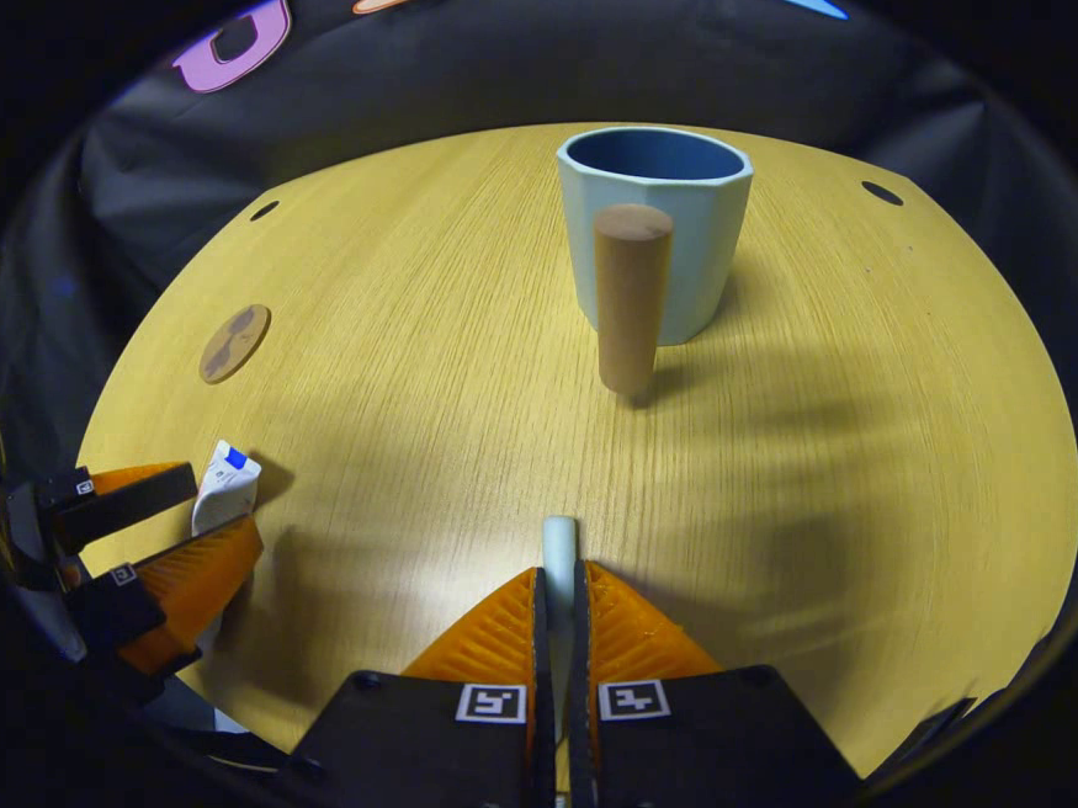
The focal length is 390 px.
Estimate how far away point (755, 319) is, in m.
0.193
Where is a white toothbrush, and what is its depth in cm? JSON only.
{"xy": [558, 547], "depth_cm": 14.4}
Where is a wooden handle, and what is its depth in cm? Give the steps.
Pixel: (630, 299)
Endpoints: (596, 303), (663, 303)
Size in the image = 663 - 596 = 67 px
Actual size ≈ 2.1 cm
Distance = focal length · actual size / size in the image = 390 · 2.1 / 67 = 12.2 cm
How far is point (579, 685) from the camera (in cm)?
7.2
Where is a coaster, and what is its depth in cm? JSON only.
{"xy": [235, 341], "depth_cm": 24.3}
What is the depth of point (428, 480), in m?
0.174
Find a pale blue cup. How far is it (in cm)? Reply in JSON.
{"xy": [656, 238], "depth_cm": 9.3}
